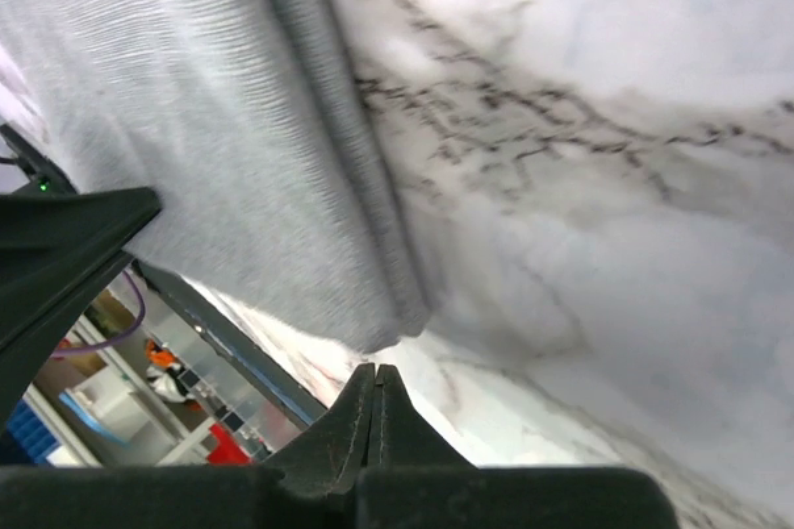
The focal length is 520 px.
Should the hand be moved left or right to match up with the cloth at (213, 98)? left
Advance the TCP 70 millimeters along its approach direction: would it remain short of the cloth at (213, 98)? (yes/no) No.
